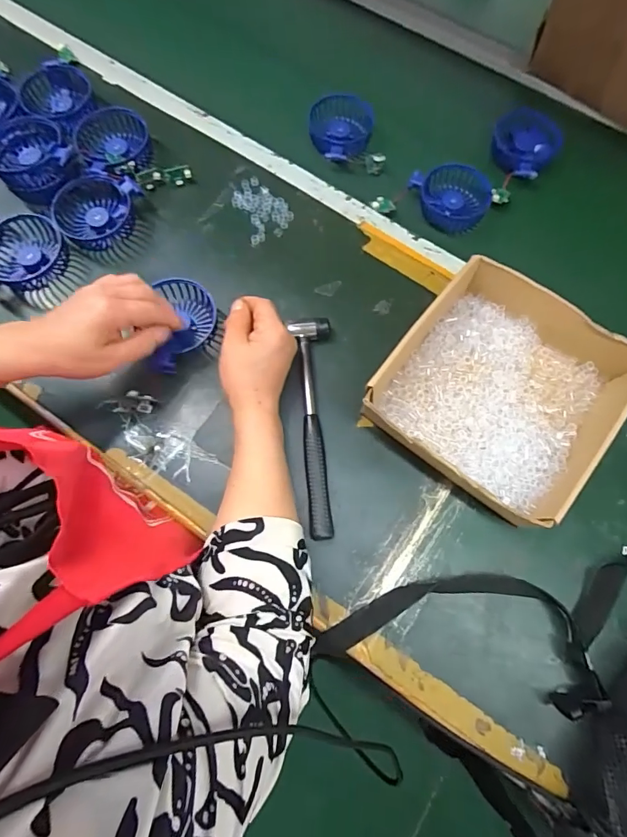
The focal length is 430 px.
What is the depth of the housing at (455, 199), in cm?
56.6
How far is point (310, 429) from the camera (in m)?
0.45
